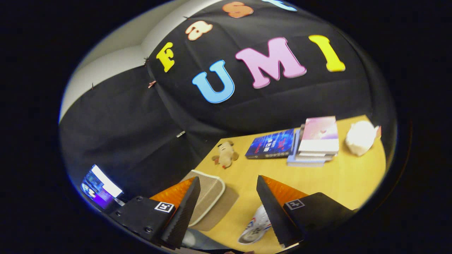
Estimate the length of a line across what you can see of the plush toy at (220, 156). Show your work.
True size ≈ 14.7 cm
Edges: (213, 160), (234, 151)
Size in the image = √((234 - 213)² + (160 - 151)²) = 23 px
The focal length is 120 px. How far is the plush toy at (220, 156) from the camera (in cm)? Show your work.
Depth = focal length · true size / size in the image = 120 · 14.7 / 23 = 76.7 cm
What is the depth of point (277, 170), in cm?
47.3
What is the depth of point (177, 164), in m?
1.119
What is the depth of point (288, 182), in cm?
37.8
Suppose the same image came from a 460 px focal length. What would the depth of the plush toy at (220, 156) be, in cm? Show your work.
Depth = focal length · true size / size in the image = 460 · 14.7 / 23 = 294.0 cm
